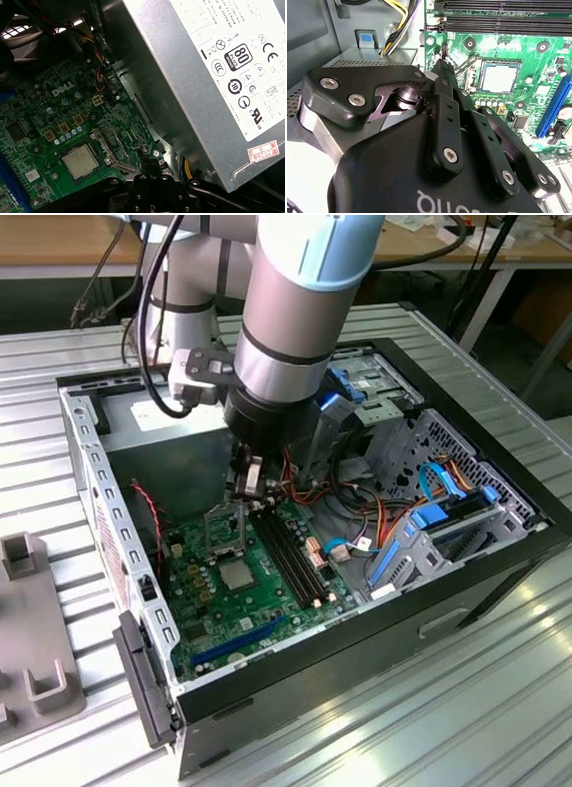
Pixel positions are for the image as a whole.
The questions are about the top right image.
I'd like the distance from the camera to the cpu seen at <499, 77>.
roughly 0.203 m
Give me the width of the cpu seen at <499, 77>, please.
roughly 0.040 m
